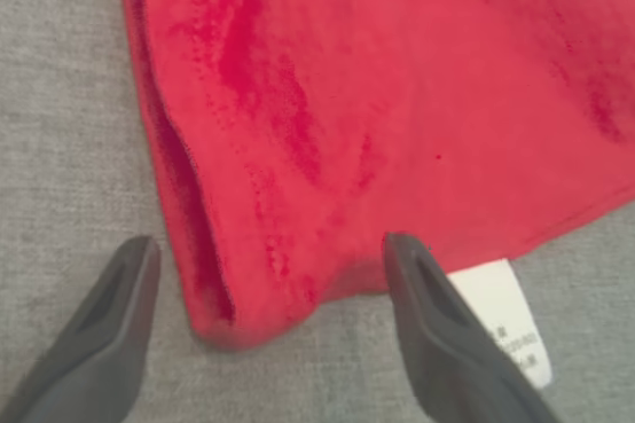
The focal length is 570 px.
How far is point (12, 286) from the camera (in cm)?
9.9
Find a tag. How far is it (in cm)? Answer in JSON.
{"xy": [488, 284], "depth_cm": 14.3}
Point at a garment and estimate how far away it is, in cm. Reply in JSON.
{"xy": [426, 72], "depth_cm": 15.6}
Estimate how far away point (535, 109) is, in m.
0.173
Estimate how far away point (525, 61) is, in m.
0.180
